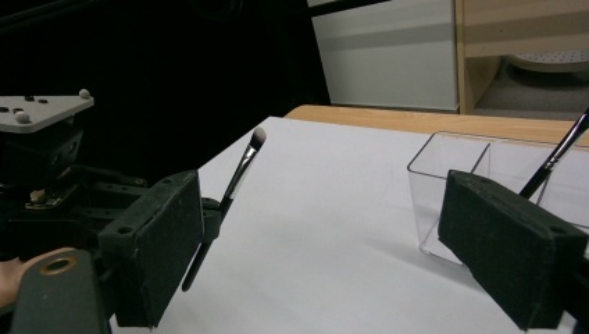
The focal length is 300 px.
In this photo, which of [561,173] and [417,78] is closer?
[561,173]

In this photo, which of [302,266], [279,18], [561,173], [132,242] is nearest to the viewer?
[132,242]

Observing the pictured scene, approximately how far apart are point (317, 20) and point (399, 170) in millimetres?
1516

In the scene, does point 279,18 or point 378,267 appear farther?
point 279,18

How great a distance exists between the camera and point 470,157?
25.6 cm

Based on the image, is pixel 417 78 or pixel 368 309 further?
pixel 417 78

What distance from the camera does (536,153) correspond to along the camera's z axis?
222mm

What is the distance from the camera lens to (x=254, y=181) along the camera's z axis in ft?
1.612

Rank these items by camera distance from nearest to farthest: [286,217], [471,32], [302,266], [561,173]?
[561,173]
[302,266]
[286,217]
[471,32]

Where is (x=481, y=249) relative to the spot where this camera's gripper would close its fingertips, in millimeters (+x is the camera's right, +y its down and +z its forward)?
(40, 15, -34)

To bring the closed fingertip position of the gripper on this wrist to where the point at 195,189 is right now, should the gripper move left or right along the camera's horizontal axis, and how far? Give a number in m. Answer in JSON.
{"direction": "left", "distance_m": 0.040}

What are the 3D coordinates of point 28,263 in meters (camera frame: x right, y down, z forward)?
(-0.148, 0.054, 0.168)

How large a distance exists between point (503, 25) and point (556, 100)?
518mm

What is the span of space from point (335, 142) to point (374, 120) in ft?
0.356

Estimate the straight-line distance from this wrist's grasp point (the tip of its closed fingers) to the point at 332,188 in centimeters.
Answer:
30.6

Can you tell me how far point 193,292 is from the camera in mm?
341

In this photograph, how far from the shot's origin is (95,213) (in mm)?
188

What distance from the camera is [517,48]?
1.192 m

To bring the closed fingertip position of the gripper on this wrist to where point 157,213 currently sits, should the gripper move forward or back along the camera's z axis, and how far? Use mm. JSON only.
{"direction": "back", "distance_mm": 39}

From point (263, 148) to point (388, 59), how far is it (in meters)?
1.220

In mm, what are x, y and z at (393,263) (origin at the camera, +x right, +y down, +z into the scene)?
(97, 93, 290)

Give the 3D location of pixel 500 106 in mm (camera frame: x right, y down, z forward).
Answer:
(1039, -301, 1501)

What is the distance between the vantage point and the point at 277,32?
148.3cm

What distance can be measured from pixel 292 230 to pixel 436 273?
0.167 m

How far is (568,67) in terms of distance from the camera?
143.2 cm

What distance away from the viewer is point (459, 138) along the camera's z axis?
256 millimetres

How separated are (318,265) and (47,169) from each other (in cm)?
24.4
